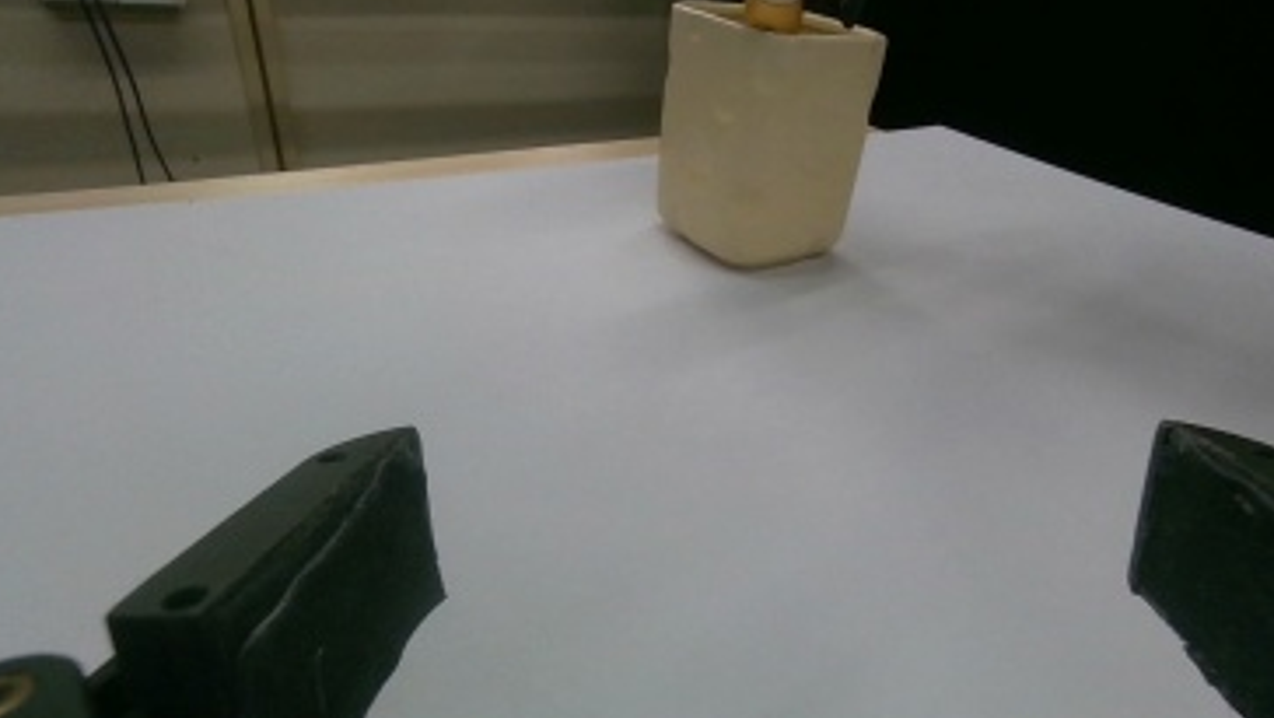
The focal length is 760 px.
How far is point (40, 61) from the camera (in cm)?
106.1
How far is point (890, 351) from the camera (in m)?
0.33
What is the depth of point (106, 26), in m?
1.09
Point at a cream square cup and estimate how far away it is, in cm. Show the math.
Pixel: (764, 106)
Opposite edges: (747, 263), (777, 37)
Size in pixels = sqrt((777 - 747)^2 + (263 - 37)^2) = 228 px
Real size: about 10.0 cm
Depth = focal length * real size / size in pixels = 760 * 10.0 / 228 = 33.3 cm
